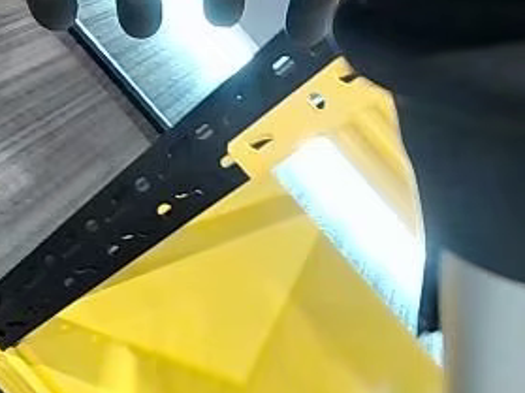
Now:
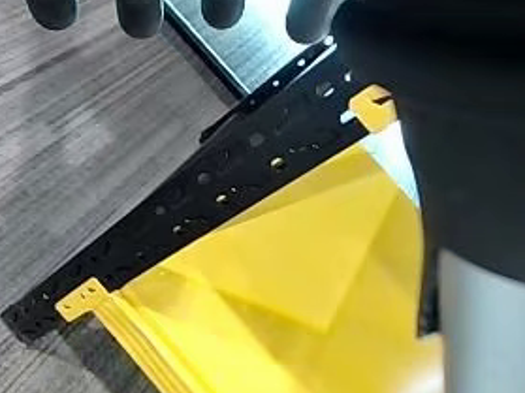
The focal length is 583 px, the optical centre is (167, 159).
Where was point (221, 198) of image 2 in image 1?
[112, 248]
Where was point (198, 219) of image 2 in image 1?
[89, 269]
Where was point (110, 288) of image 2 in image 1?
[2, 345]
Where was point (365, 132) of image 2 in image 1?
[250, 184]
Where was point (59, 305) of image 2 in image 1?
out of view
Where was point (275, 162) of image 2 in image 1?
[165, 213]
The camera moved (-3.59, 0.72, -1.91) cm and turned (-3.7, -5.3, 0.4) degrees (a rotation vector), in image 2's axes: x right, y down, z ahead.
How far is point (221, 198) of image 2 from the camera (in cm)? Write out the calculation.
Match in image 1: (112, 248)
Lens distortion: small
Corrected for the turn = (112, 248) rotated by (3.7, 5.3, -0.4) degrees = (167, 210)
Disparity in x = 167 − 221 = -54 px
Pixels from centre = 167 − 167 = 0 px
Depth = (focal length × move right − pixels from centre × move ahead) / disparity = (583 × (-3.59) − 0 × (-1.91)) / (-54) = (-2092.97 − 0) / (-54) = -2092.97 / (-54) = 38.8 cm
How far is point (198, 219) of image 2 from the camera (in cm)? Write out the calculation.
Match in image 1: (89, 269)
Lens distortion: small
Corrected for the turn = (89, 269) rotated by (3.7, 5.3, -0.4) degrees = (145, 230)
Disparity in x = 145 − 198 = -53 px
Pixels from centre = 145 − 167 = -22 px
Depth = (focal length × move right − pixels from centre × move ahead) / disparity = (583 × (-3.59) − (-22) × (-1.91)) / (-53) = (-2092.97 − 42.02) / (-53) = -2134.99 / (-53) = 40.3 cm
